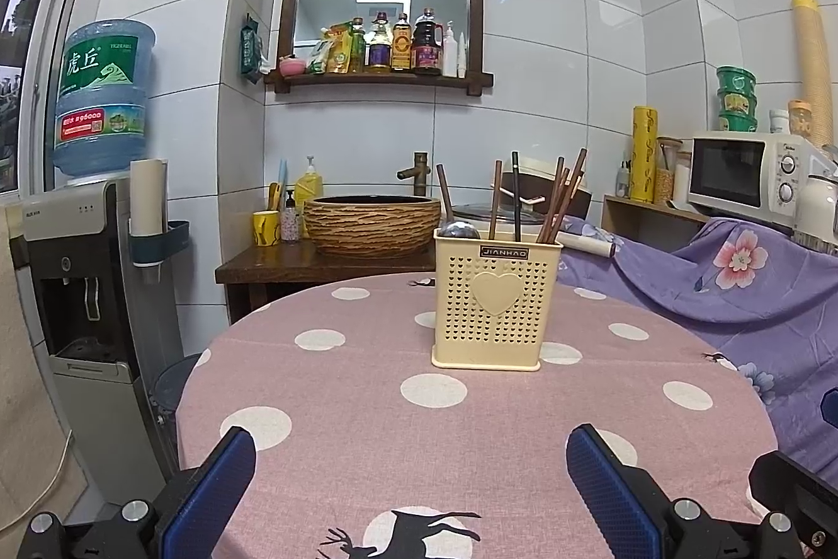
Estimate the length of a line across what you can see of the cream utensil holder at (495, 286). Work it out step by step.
True span ≈ 12.9 cm
Edges: (437, 299), (549, 302)
Apparent span = √((549 − 437)² + (302 − 299)²) = 112 px
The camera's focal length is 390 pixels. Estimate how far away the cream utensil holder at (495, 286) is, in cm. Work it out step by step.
Distance from the camera = focal length × true span / apparent span = 390 × 12.9 / 112 = 44.9 cm
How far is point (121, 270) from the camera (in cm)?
67.6
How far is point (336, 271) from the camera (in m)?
0.905
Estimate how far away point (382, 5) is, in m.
1.059
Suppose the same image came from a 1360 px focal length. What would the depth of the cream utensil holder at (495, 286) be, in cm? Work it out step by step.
Distance from the camera = focal length × true span / apparent span = 1360 × 12.9 / 112 = 156.6 cm
